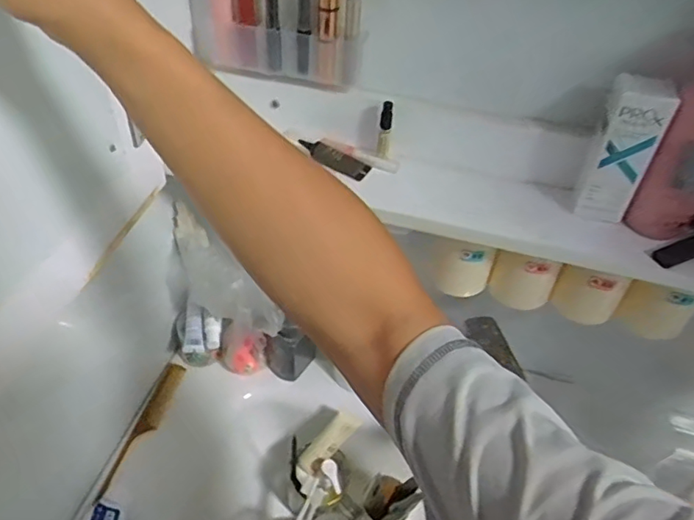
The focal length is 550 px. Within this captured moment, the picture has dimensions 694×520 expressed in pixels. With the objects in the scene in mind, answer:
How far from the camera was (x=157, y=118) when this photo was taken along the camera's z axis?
0.262 m

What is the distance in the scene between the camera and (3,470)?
56.7 cm

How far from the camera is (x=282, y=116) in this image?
23.21 inches

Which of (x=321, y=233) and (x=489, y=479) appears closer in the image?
(x=489, y=479)

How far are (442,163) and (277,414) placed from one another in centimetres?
45.4

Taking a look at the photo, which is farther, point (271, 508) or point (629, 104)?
point (271, 508)

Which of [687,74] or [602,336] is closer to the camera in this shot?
[687,74]

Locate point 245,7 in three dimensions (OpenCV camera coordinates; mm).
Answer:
(-96, -238, 516)

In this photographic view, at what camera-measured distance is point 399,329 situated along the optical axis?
0.306 m

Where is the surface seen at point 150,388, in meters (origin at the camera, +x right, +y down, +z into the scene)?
(-0.271, 0.176, 0.746)

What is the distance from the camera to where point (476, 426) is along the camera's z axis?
0.260 m

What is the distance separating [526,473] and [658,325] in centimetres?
42.9

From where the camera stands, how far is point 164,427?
737 millimetres

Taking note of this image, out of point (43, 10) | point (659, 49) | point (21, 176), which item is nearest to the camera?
point (43, 10)

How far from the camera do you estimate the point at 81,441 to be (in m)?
0.620

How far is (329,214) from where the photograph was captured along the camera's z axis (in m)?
0.294

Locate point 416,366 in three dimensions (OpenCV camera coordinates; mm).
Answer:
(35, 54, 282)

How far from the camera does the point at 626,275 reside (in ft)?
1.657

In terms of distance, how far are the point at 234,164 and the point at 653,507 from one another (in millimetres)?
240

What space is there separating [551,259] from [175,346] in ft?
1.700

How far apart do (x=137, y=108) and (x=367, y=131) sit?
33.9 centimetres

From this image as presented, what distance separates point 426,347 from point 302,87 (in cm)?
35.6

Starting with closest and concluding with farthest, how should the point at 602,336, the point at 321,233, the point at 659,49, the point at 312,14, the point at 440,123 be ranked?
the point at 321,233, the point at 659,49, the point at 312,14, the point at 440,123, the point at 602,336
